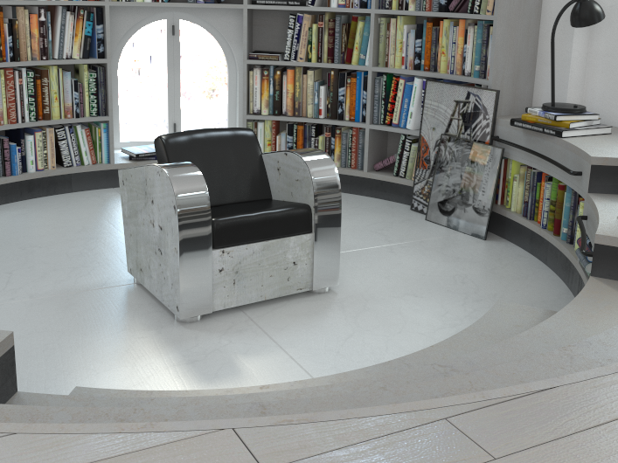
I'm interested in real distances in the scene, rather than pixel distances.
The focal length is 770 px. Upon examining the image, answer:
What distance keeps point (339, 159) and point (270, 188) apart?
1.71 meters

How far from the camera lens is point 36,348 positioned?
10.1ft

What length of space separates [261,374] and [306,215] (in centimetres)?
87

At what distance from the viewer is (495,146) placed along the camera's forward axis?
447 cm

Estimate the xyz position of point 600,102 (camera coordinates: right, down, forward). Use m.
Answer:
(1.68, -0.74, 4.42)

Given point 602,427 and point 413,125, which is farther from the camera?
point 413,125

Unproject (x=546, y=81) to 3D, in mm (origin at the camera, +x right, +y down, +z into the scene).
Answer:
(1425, -898, 4592)

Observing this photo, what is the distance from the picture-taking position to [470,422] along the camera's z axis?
53.4 inches

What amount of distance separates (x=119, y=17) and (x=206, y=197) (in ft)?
9.12

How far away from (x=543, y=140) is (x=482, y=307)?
109 centimetres

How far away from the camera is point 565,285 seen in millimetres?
3899

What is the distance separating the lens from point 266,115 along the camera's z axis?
5.51 meters

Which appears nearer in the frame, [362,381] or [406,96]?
[362,381]

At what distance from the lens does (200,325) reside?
3336mm

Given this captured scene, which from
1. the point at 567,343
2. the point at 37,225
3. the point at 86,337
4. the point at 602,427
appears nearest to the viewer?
the point at 602,427

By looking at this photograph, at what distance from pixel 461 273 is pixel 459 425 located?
8.93 ft

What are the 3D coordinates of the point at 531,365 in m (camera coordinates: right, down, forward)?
(0.55, 0.33, 1.94)

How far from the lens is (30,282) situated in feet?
12.3

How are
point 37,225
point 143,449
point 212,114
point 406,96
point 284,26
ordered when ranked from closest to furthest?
point 143,449, point 37,225, point 406,96, point 284,26, point 212,114

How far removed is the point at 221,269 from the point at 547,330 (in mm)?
1412

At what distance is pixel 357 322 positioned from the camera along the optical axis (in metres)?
3.40

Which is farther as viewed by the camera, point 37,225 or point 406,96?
point 406,96

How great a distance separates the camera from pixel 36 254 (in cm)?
411
